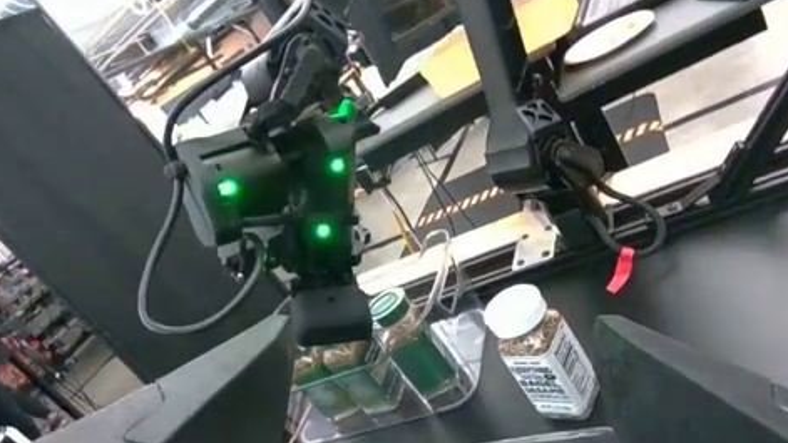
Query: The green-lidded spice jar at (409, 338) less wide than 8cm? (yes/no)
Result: Yes.
